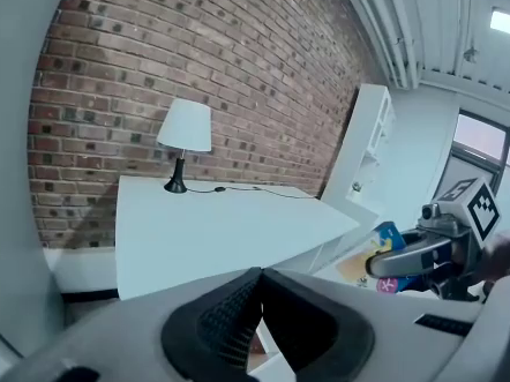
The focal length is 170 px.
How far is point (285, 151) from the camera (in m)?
1.29
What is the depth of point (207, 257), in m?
0.42
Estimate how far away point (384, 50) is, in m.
1.53
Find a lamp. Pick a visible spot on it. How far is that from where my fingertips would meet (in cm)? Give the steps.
Where the fingertips would meet: at (272, 262), depth: about 11.0 cm
Lamp: at (186, 127), depth: about 58.1 cm
Ahead = object depth - fingertip depth = 58.1 - 11.0 = 47.1 cm
Right of the fingertips: about -27.1 cm
Down from the fingertips: about -24.9 cm
Total distance = sqrt(ahead^2 + right^2 + down^2) = sqrt(47.1^2 + (-27.1)^2 + (-24.9)^2) = 59.8 cm
